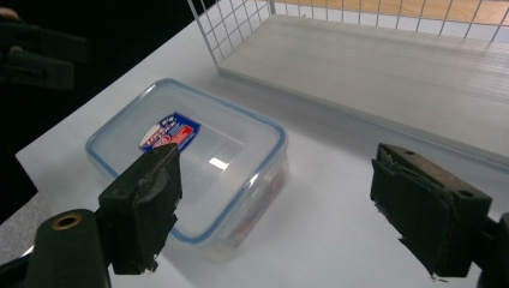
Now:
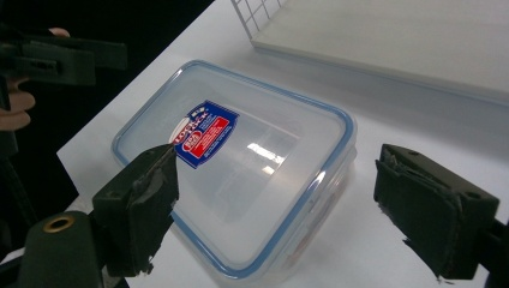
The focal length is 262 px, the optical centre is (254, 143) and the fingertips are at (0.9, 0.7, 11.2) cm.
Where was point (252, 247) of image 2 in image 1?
[204, 223]
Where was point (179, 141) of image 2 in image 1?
[150, 143]
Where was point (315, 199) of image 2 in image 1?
[253, 188]
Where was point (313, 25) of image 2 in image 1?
[268, 59]
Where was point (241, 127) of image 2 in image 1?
[202, 135]
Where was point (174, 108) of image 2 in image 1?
[147, 116]
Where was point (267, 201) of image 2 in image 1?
[217, 190]
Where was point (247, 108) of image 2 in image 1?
[208, 120]
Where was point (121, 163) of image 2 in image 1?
[97, 162]
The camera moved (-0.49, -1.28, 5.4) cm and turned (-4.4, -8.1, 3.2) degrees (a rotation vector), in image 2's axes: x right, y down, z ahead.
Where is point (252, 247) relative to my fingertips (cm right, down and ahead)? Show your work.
Match in image 1: (204, 223)
Lens distortion: small
Without the rotation = (204, 223) rotated by (4.4, 8.1, -3.2) degrees = (246, 202)
Shift in y = 202 - 247 = -45 px
Pixels from centre = 202 - 143 = 59 px
Depth = (focal length * move down - pixels from centre * move ahead) / shift = (262 * (-1.28) - 59 * 5.4) / (-45) = (-335.36 - 318.6) / (-45) = -653.96 / (-45) = 14.5 cm
Right of the camera = (x - centre x) * depth / focal length = (252 - 254) * 14.5 / 262 = -0.1 cm
Down from the camera = (y - centre y) * depth / focal length = (247 - 143) * 14.5 / 262 = 5.8 cm
From the fingertips = (right, down, depth) - fingertips = (-0.1, 5.8, 14.5) - (0.9, 0.7, 11.2) = (-1.0, 5.1, 3.3) cm
If I closed now, would that point be between the fingertips? no
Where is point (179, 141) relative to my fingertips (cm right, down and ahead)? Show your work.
Match in image 1: (150, 143)
Lens distortion: small
Without the rotation = (150, 143) rotated by (4.4, 8.1, -3.2) degrees = (190, 128)
Shift in y = 128 - 141 = -13 px
Pixels from centre = 128 - 143 = -15 px
Depth = (focal length * move down - pixels from centre * move ahead) / shift = (262 * (-1.28) - (-15) * 5.4) / (-13) = (-335.36 - (-81)) / (-13) = -254.36 / (-13) = 19.6 cm
Right of the camera = (x - centre x) * depth / focal length = (179 - 254) * 19.6 / 262 = -5.6 cm
Down from the camera = (y - centre y) * depth / focal length = (141 - 143) * 19.6 / 262 = -0.1 cm
From the fingertips = (right, down, depth) - fingertips = (-5.6, -0.1, 19.6) - (0.9, 0.7, 11.2) = (-6.5, -0.8, 8.4) cm
If I closed now, would that point be between the fingertips? no
